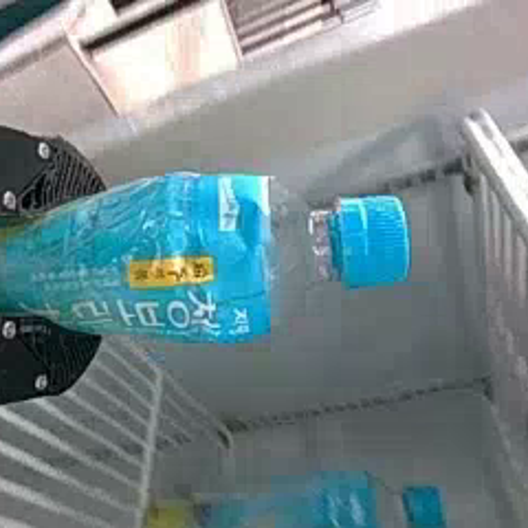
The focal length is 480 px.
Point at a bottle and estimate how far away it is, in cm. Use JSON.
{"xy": [177, 258], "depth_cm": 11.7}
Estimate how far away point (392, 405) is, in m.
0.50
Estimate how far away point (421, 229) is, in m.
0.32
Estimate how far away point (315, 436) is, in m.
0.52
